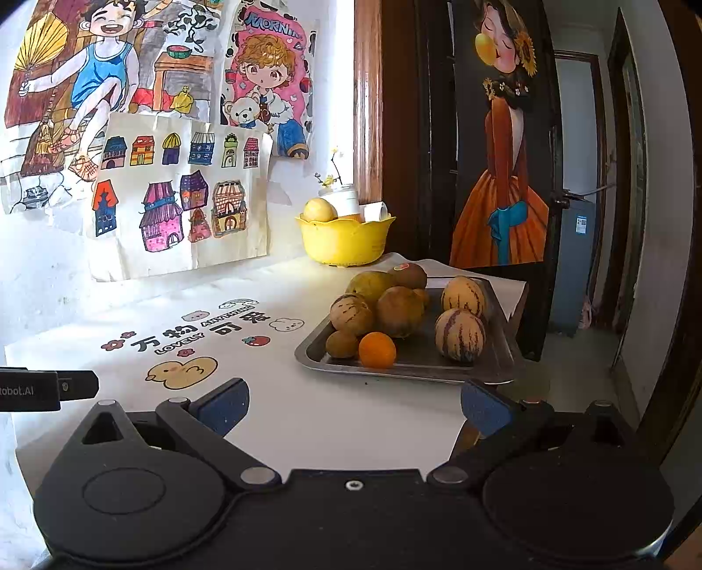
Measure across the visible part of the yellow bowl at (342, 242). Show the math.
True size ≈ 16.6 cm
Edge pixels: (303, 241), (385, 242)
Size in pixels = √((385 − 303)² + (242 − 241)²) = 82 px
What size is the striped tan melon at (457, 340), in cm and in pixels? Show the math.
True size ≈ 4.5 cm
Edge pixels: (454, 360), (464, 310)
Size in pixels = √((464 − 454)² + (360 − 310)²) = 51 px
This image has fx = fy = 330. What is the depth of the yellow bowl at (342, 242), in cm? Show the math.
Distance from the camera = focal length × true size / size in pixels = 330 × 16.6 / 82 = 66.8 cm
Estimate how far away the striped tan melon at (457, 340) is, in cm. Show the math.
Distance from the camera = focal length × true size / size in pixels = 330 × 4.5 / 51 = 29.1 cm
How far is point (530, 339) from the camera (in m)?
1.40
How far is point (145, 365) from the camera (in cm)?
27.3
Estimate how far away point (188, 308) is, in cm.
43.0
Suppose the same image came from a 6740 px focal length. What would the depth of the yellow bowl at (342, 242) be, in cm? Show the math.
Distance from the camera = focal length × true size / size in pixels = 6740 × 16.6 / 82 = 1364.4 cm
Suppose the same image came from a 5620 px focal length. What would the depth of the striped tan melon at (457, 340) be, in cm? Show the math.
Distance from the camera = focal length × true size / size in pixels = 5620 × 4.5 / 51 = 495.9 cm
